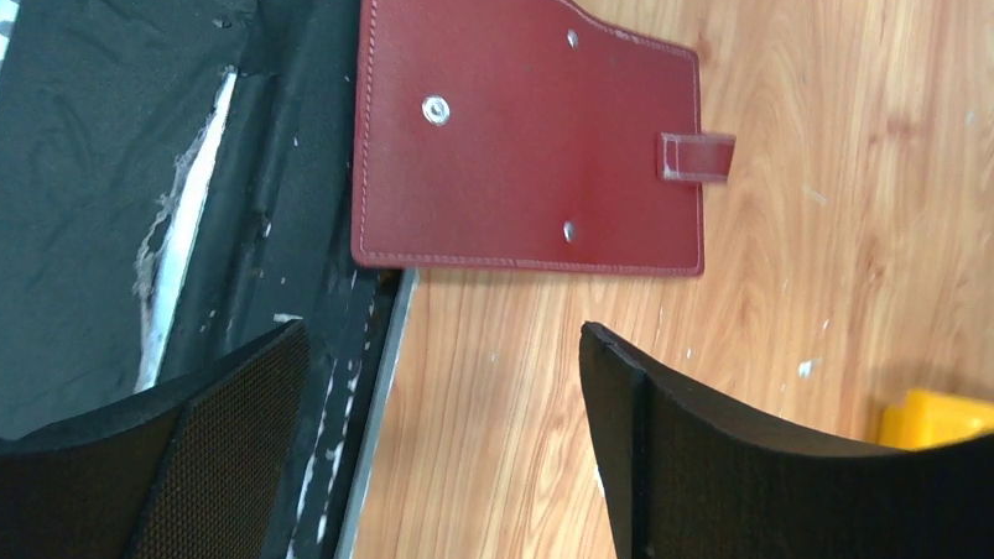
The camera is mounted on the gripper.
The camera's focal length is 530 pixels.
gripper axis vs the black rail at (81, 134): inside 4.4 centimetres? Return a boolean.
false

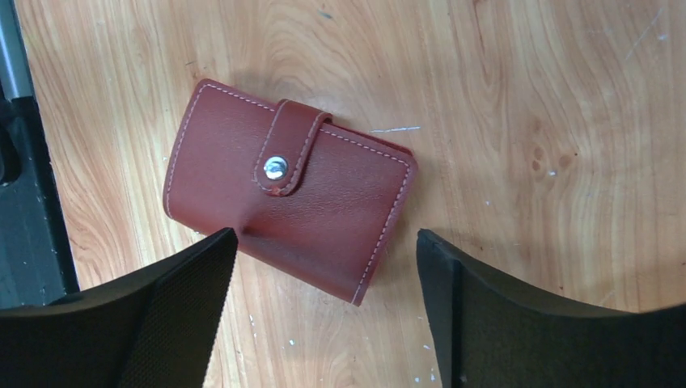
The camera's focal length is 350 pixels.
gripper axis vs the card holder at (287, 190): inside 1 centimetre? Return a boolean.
false

